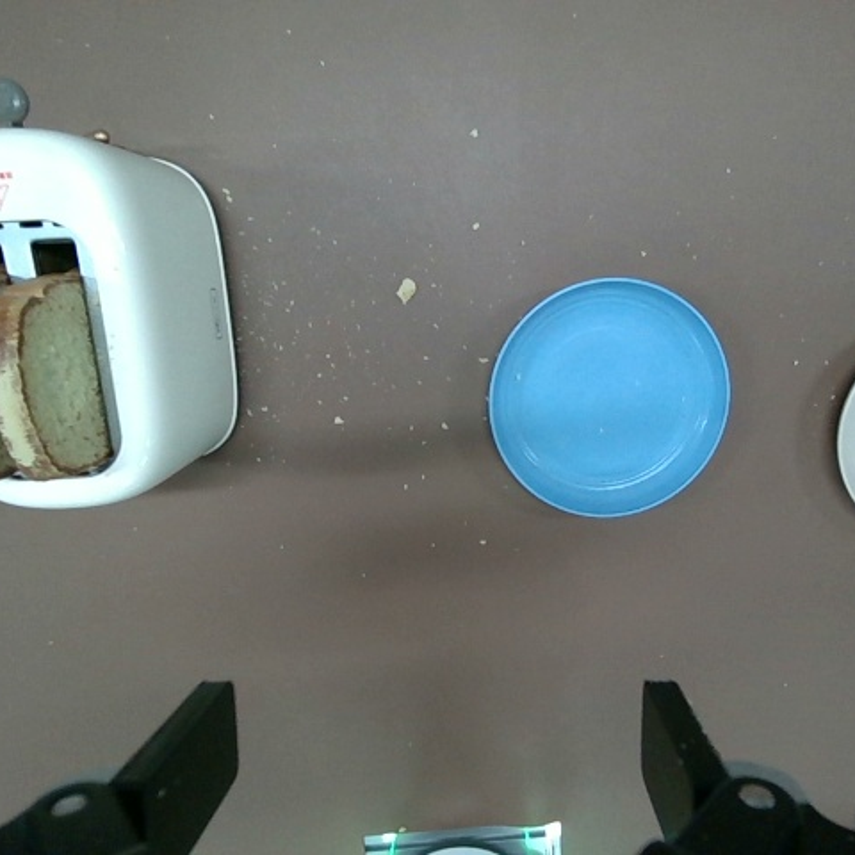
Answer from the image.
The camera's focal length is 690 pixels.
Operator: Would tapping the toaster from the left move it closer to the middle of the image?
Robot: yes
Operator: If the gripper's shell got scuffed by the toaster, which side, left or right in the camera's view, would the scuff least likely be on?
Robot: right
